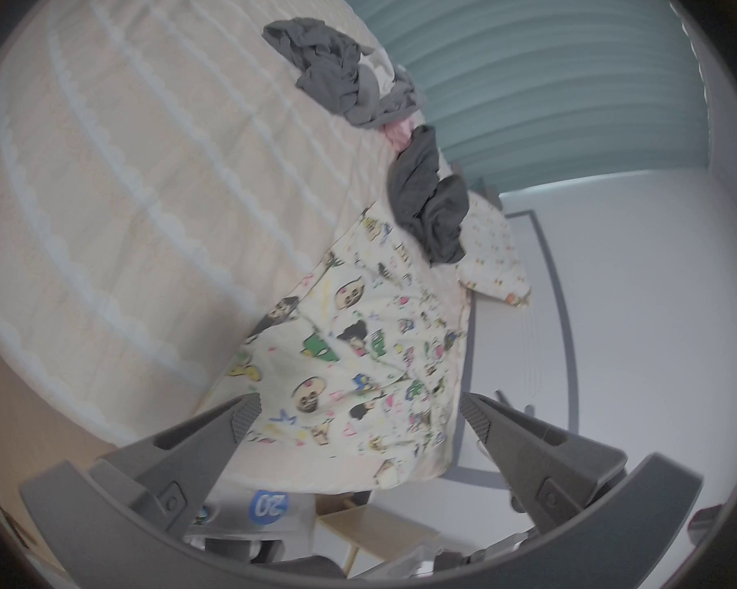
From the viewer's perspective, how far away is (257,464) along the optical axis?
0.163 metres

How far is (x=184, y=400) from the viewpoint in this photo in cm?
12.3

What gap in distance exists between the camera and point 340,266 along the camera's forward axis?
251 millimetres

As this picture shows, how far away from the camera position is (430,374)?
1.626 ft

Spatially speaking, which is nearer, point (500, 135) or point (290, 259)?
point (290, 259)

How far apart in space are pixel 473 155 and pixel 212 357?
1.783 metres

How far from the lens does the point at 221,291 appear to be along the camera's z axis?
159 mm

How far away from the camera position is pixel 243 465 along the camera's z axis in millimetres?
152

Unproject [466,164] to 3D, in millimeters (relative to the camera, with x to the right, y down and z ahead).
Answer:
(742, -975, 1361)

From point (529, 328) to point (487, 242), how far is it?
0.444 metres

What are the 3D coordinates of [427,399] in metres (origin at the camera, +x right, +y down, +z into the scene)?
(0.136, 0.238, 0.445)

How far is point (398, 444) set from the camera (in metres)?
0.335

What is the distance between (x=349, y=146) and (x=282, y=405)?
404 millimetres

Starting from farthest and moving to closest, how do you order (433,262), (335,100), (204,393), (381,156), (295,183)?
1. (433,262)
2. (381,156)
3. (335,100)
4. (295,183)
5. (204,393)

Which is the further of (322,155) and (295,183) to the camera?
(322,155)

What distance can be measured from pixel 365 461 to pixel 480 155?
1789mm

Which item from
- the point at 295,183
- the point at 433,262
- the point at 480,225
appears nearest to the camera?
the point at 295,183

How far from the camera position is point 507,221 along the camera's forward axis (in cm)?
113.1

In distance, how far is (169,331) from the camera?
12.2 cm

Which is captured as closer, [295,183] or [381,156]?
[295,183]

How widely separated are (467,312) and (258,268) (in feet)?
3.246

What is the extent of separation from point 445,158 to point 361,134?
52.51 inches

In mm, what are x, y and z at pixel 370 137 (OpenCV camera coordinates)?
(7, -344, 401)
